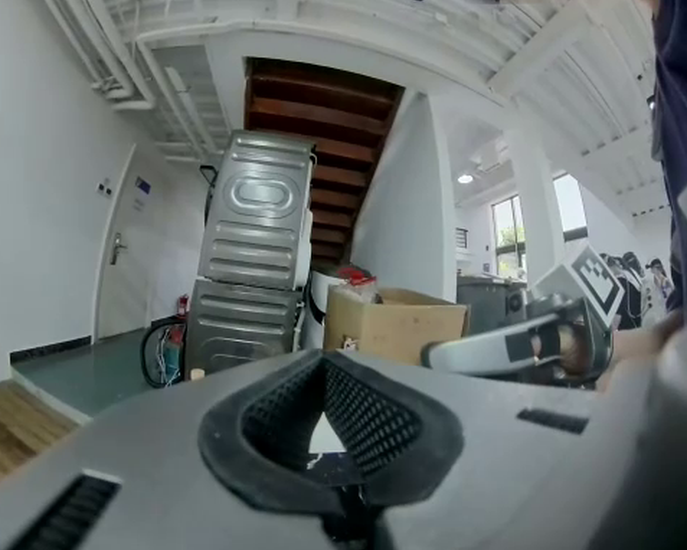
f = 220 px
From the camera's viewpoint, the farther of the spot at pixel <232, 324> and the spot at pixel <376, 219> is the spot at pixel <376, 219>.
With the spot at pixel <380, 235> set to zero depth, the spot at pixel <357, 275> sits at -0.95 meters.
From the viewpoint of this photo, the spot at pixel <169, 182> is 2.30 meters away.
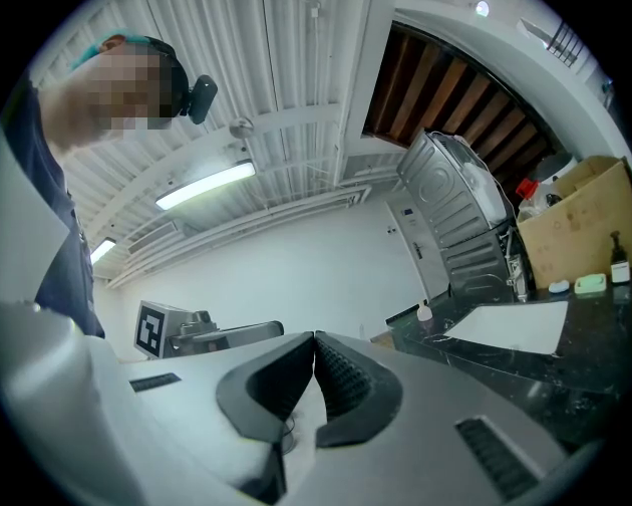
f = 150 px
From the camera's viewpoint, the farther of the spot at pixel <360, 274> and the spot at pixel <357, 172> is the spot at pixel <360, 274>.
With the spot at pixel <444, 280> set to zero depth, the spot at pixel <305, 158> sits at -0.60 meters.
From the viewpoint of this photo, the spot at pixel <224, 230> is 2.26 meters away.
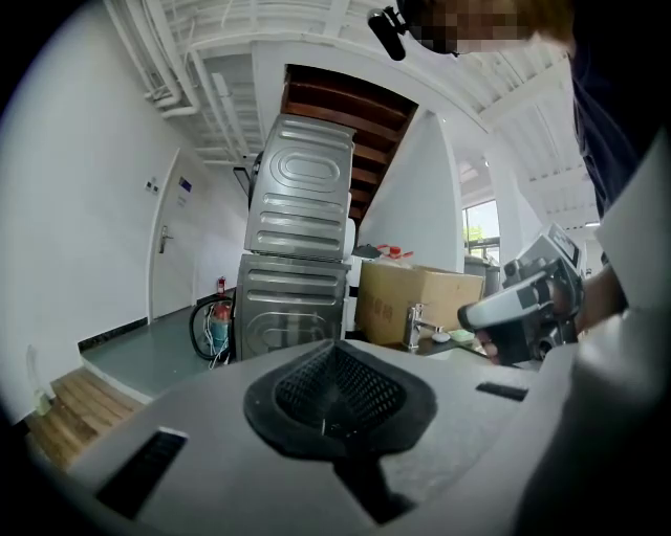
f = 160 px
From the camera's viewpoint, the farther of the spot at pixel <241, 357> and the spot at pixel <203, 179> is the spot at pixel <203, 179>.
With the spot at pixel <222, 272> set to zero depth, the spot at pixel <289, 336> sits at -2.31 meters.
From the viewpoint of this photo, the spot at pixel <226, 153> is 1.73 meters away.
